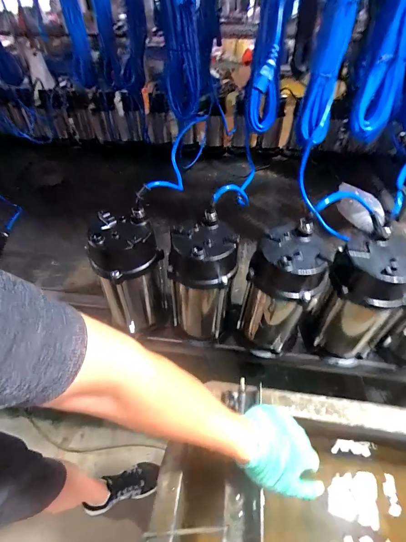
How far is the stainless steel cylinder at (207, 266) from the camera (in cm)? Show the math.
Edge pixels: (211, 207), (203, 341)
Physical span ~ 26.2 cm
Span in pixels = sqrt((211 - 203)**2 + (341 - 207)**2) = 134 px
Focal length ~ 270 px
Distance = focal length * physical span / span in pixels = 270 * 26.2 / 134 = 52.8 cm
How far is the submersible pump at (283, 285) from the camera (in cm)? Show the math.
Edge pixels: (302, 217), (271, 352)
Physical span ~ 26.3 cm
Span in pixels = sqrt((302 - 271)**2 + (352 - 217)**2) = 139 px
Distance = focal length * physical span / span in pixels = 270 * 26.3 / 139 = 51.1 cm
